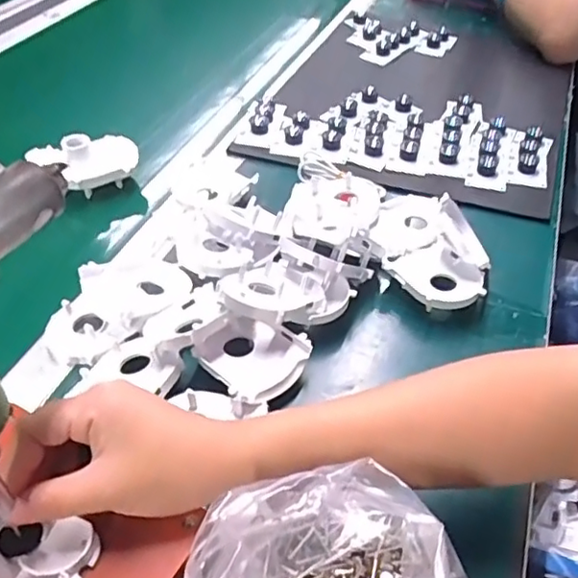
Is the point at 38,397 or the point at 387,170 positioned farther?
the point at 387,170

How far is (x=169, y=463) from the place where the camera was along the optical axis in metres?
0.303

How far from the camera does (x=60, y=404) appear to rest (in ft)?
0.995

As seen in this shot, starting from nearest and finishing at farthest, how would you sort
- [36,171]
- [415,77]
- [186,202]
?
[36,171] → [186,202] → [415,77]

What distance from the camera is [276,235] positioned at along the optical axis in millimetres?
577

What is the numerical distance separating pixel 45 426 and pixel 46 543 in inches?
2.34

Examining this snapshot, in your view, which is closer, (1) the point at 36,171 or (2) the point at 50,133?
(1) the point at 36,171

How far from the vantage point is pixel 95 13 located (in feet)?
4.107

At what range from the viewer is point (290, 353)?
469 mm

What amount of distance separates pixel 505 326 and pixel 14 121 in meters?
1.017

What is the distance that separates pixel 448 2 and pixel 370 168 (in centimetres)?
50.1

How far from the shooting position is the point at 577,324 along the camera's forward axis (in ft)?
2.584

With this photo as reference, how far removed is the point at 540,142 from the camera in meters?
0.687

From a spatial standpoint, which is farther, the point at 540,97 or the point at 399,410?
the point at 540,97

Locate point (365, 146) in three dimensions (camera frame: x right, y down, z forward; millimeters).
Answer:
(86, -158, 690)

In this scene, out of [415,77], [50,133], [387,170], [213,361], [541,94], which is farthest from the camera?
[50,133]

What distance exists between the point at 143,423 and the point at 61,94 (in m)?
1.118

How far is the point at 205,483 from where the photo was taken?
0.306 metres

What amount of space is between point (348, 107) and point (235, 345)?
38.7cm

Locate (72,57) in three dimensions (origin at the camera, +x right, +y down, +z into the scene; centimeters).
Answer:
(-41.4, -44.5, 123.9)

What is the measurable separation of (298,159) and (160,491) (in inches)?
17.73

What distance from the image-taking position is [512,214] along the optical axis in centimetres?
63.0

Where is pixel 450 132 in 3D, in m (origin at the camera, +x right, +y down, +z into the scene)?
(0.187, -0.180, 0.707)
